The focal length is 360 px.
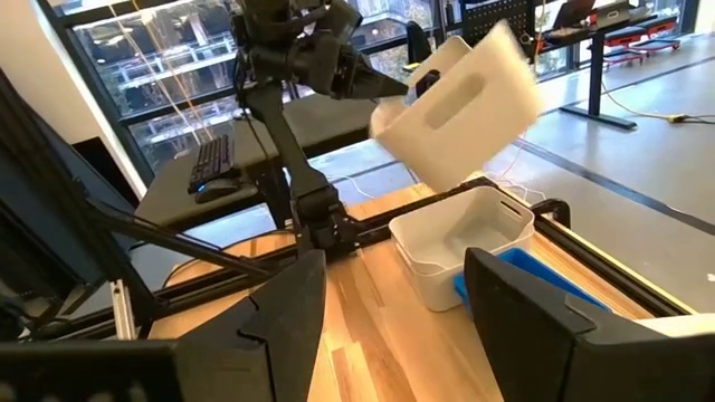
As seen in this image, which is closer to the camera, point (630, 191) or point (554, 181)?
point (630, 191)

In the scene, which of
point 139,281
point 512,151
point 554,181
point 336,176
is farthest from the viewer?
point 336,176

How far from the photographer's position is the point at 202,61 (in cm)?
322.1

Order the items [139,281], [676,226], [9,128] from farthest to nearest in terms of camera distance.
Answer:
[676,226], [139,281], [9,128]

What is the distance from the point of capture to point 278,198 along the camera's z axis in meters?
0.945

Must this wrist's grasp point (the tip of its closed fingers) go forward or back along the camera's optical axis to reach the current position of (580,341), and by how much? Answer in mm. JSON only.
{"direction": "back", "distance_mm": 52}

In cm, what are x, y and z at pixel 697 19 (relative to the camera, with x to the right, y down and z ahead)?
(386.2, -210.4, 417.2)

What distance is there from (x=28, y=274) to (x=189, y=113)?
1.739m

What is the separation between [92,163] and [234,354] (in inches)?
145.71

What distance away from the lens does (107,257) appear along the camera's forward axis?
1.984 ft

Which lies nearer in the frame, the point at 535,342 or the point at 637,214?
the point at 535,342

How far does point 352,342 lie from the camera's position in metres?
0.529

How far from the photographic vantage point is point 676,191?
202.2cm

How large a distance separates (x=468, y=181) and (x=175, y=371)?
834 mm

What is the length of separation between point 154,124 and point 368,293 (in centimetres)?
345.1

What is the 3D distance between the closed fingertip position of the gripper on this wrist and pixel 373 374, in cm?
42.3

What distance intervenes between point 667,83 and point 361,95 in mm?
4174

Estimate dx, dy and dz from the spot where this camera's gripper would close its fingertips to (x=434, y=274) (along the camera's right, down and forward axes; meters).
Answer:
(0.086, 0.084, 0.395)

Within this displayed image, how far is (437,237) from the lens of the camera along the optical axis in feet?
2.157

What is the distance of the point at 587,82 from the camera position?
3.781m

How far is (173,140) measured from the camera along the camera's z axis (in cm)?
340.8

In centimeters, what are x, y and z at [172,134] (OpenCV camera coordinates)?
(-181.4, -62.4, 339.0)

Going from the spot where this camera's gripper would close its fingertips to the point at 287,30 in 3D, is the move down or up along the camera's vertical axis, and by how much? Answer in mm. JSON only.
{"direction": "up", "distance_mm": 230}

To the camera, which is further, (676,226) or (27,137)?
(676,226)

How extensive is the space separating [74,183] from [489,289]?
662 mm

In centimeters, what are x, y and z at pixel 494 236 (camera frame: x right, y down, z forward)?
(23.5, 6.5, 65.7)

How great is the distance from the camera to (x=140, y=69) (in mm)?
3142
